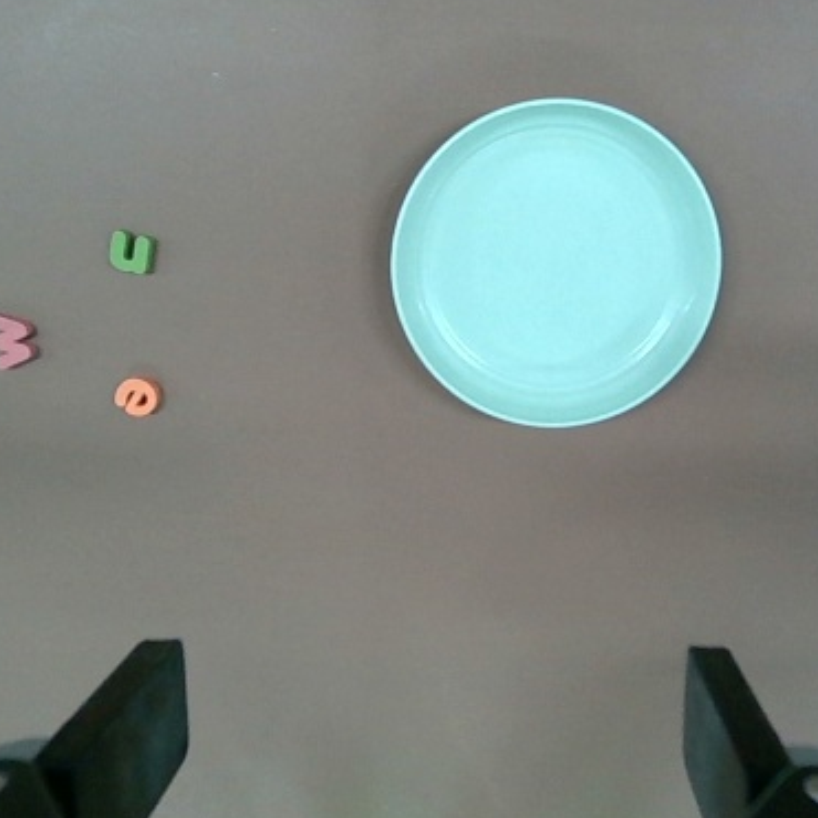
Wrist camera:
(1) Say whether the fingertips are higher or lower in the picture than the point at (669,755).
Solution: higher
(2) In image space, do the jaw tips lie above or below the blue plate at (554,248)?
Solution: below
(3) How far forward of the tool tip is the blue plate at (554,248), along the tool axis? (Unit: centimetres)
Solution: 37.8 cm
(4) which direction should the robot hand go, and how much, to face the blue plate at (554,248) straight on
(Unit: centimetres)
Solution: 4.9 cm to the right, 8.4 cm up
